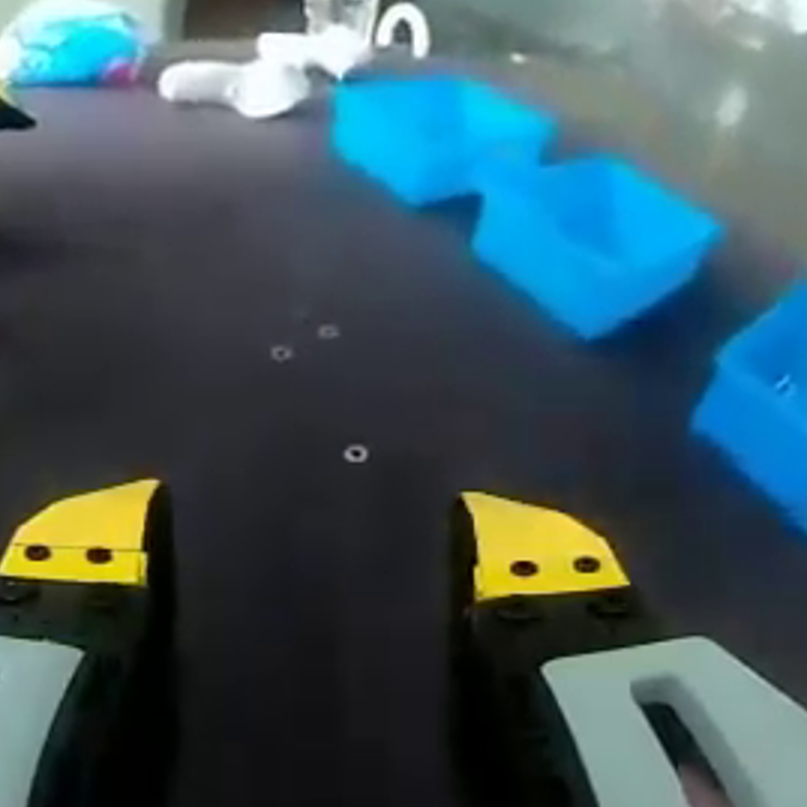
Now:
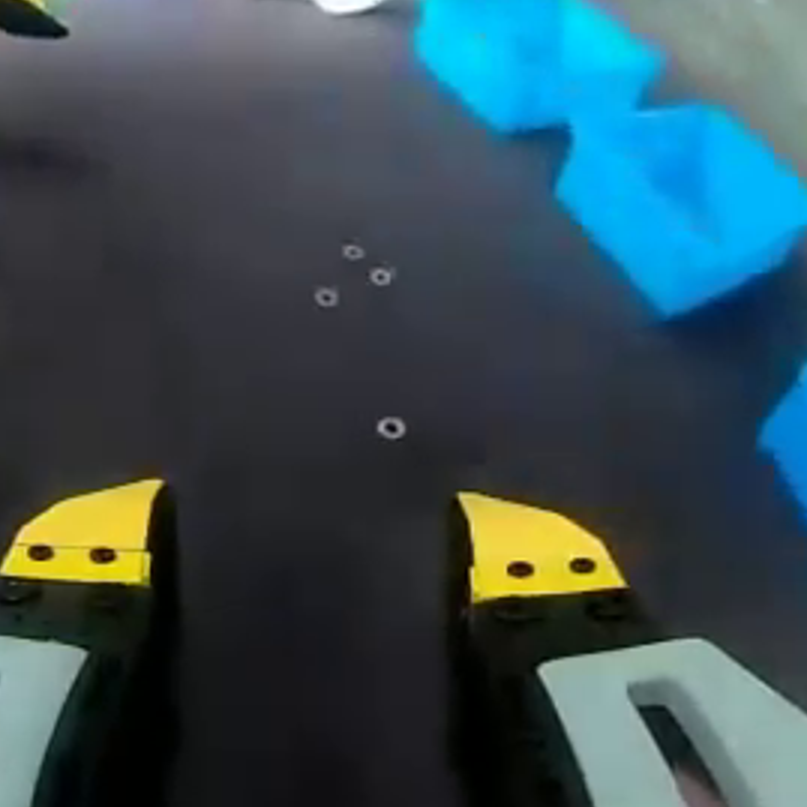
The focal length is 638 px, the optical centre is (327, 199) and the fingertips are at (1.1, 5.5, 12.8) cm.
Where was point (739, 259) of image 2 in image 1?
[650, 280]
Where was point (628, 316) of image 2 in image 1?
[554, 343]
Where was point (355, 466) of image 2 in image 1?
[330, 486]
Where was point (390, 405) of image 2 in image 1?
[352, 435]
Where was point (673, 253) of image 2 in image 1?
[588, 283]
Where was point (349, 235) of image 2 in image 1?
[294, 299]
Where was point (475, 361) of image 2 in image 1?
[422, 392]
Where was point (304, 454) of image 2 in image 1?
[283, 479]
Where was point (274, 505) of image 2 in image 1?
[263, 522]
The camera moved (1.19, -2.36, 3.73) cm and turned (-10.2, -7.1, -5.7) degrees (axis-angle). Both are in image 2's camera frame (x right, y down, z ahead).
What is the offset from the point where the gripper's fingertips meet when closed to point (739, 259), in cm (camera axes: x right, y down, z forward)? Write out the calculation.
Same point in image 1: (650, 280)
Lens distortion: significant, but it mostly cancels in the depth
Corrected for the turn = (650, 280) rotated by (10.2, 7.1, 5.7) degrees = (747, 205)
Shift in y = 205 − 259 = -54 px
Pixels from centre = 205 − 199 = 6 px
Depth = (focal length × move down − pixels from centre × move ahead) ÷ shift = (638 × (-2.36) − 6 × 3.73) ÷ (-54) = (-1505.68 − 22.38) ÷ (-54) = -1528.06 ÷ (-54) = 28.3 cm
Right of the camera ≈ 21.6 cm
Down from the camera ≈ 3.1 cm
Offset = (right, down, depth) − fingertips = (21.6, 3.1, 28.3) − (1.1, 5.5, 12.8) = (20.5, -2.4, 15.5) cm
Between the fingers? no
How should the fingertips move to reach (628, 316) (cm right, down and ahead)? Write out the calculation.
Same point in image 1: (554, 343)
Lens distortion: significant, but it mostly cancels in the depth
Corrected for the turn = (554, 343) rotated by (10.2, 7.1, 5.7) degrees = (629, 258)
Shift in y = 258 − 316 = -58 px
Pixels from centre = 258 − 199 = 59 px
Depth = (focal length × move down − pixels from centre × move ahead) ÷ shift = (638 × (-2.36) − 59 × 3.73) ÷ (-58) = (-1505.68 − 220.07) ÷ (-58) = -1725.75 ÷ (-58) = 29.8 cm
Right of the camera ≈ 15.4 cm
Down from the camera ≈ 6.0 cm
Offset = (right, down, depth) − fingertips = (15.4, 6.0, 29.8) − (1.1, 5.5, 12.8) = (14.3, 0.5, 17.0) cm
Between the fingers? no
